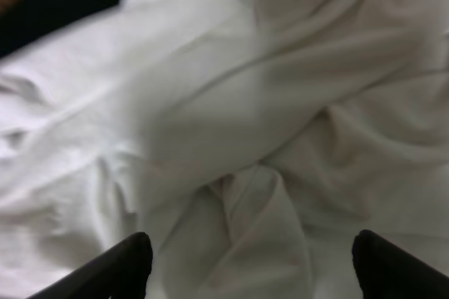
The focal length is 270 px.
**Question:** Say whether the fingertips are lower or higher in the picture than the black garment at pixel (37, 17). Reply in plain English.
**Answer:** The fingertips are lower in the picture.

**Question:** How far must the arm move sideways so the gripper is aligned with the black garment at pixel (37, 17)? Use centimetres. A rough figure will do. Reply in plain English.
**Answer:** I need to move sideways to line up with the black garment at pixel (37, 17), and the move is 11 centimetres left.

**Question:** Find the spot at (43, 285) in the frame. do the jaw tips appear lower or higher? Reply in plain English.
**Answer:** The jaw tips are higher in the frame.

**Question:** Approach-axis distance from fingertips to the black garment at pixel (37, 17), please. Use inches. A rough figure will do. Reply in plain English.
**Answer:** The remaining forward travel before the fingers are even with the black garment at pixel (37, 17) is 3 inches.

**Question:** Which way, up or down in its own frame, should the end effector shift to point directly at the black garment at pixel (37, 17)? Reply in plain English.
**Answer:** To aim directly at the black garment at pixel (37, 17), the end effector must shift, in its own frame, up.

